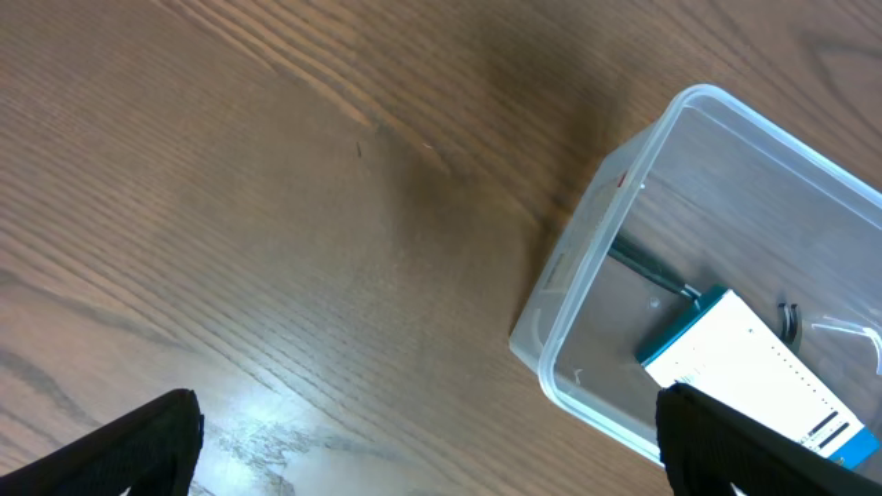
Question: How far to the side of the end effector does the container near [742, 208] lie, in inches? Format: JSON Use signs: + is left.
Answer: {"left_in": -9.1}

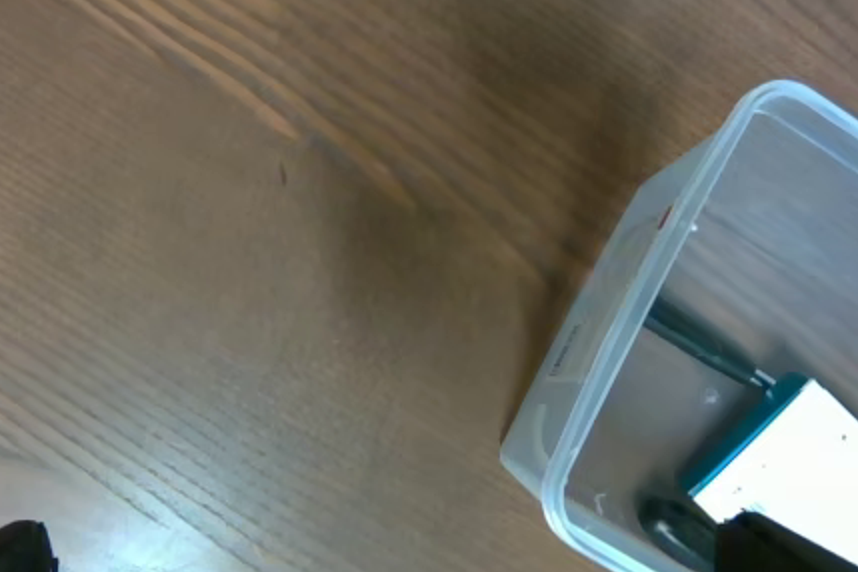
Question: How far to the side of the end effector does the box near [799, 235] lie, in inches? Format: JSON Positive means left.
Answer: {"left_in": -8.2}

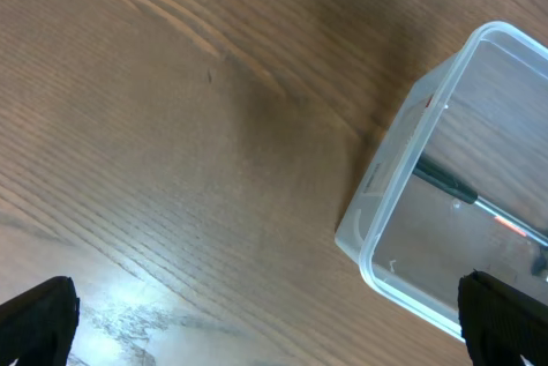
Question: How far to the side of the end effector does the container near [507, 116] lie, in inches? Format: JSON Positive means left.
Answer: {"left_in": -8.2}

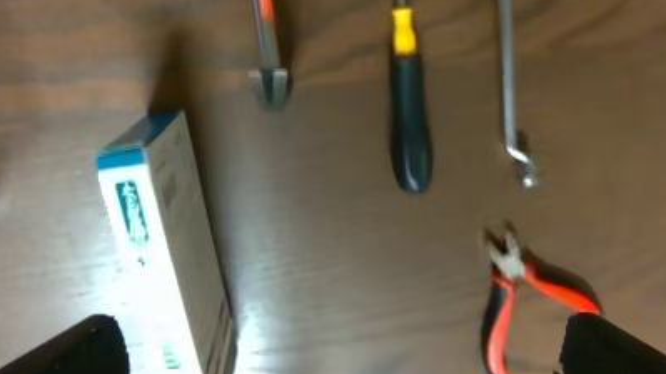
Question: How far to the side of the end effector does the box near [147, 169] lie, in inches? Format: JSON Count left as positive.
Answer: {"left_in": 2.9}

